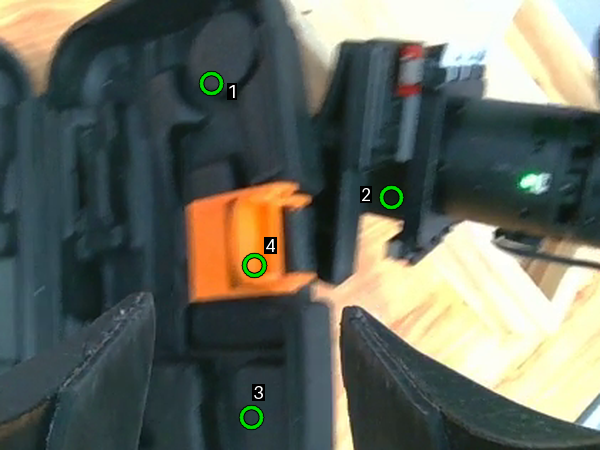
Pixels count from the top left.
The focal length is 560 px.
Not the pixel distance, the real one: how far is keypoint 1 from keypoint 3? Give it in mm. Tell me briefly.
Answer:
The actual distance between keypoint 1 and keypoint 3 is close to 137 mm.
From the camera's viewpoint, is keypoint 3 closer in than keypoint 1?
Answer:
yes
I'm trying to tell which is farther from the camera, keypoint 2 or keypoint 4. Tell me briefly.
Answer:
When keypoint 2 and keypoint 4 are compared by camera distance, the farther is keypoint 2.
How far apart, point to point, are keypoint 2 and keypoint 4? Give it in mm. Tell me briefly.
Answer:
From keypoint 2 to keypoint 4 it is 94 mm.
